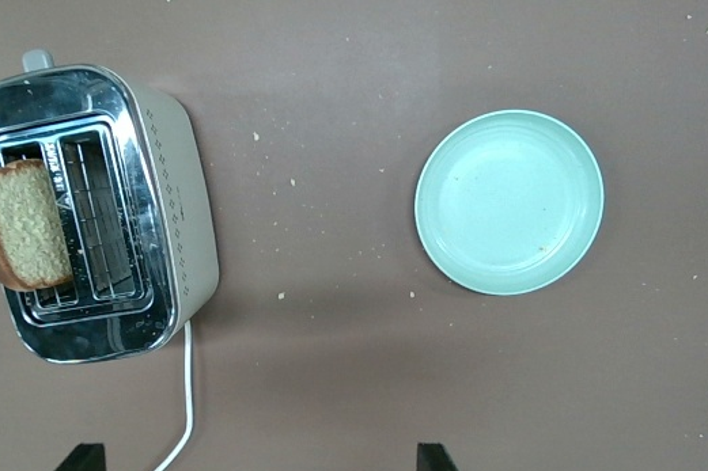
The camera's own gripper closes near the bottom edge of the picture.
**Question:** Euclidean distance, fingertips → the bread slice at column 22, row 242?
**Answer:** Roughly 33.6 centimeters

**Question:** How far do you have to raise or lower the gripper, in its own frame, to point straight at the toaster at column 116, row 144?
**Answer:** Up by 12.9 centimeters

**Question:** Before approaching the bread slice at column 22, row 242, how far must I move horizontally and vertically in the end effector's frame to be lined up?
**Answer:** Left by 20.9 centimeters, then up by 5.0 centimeters

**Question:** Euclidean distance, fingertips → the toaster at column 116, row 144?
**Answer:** Roughly 33.0 centimeters

